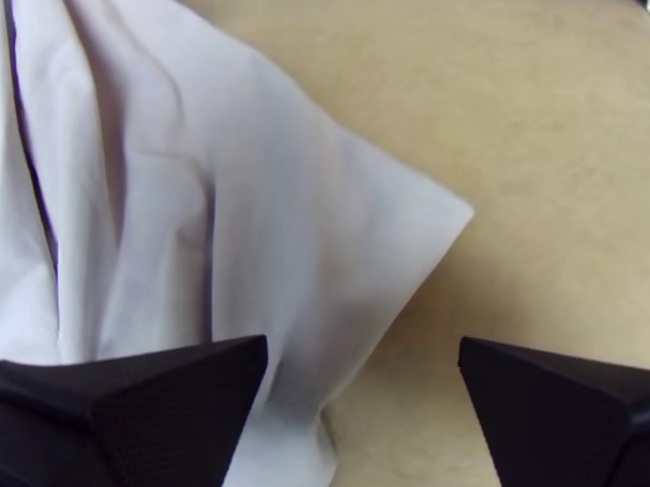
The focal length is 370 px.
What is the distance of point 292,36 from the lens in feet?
0.909

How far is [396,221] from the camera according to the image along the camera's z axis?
15.0 centimetres

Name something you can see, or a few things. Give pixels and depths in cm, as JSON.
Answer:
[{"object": "cloth", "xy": [259, 202], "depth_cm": 17.2}]

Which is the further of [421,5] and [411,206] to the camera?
[421,5]

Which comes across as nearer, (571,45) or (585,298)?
(585,298)

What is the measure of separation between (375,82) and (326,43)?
0.077 m

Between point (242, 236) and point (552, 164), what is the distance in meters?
0.146

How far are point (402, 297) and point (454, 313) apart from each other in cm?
2.1

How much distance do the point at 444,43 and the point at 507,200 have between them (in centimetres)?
13.2

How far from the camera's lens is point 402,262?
0.143m

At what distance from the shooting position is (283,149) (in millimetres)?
181

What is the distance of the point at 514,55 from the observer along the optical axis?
18.3 cm

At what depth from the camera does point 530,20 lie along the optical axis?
0.197 meters

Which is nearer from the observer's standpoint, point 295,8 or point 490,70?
point 490,70

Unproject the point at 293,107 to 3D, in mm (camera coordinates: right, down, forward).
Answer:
(-18, -73, 191)

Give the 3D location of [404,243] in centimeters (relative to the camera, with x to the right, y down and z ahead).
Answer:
(3.1, 0.0, 14.6)

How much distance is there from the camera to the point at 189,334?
0.521 ft

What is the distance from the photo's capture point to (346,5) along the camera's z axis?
279mm
